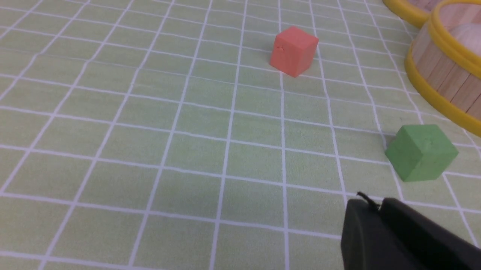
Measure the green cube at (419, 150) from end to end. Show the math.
True size ~ 4.9 cm
Edges: (395, 171), (443, 132)
Size in pixels = sqrt((443 - 395)**2 + (171 - 132)**2) = 62 px
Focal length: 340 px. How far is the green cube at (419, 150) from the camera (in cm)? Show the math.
Distance from the camera = focal length * true size / size in pixels = 340 * 4.9 / 62 = 26.9 cm
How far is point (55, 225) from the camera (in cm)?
21.2
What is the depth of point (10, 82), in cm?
29.7
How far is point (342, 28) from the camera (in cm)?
48.2
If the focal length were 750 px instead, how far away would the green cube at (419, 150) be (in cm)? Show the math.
Distance from the camera = focal length * true size / size in pixels = 750 * 4.9 / 62 = 59.3 cm
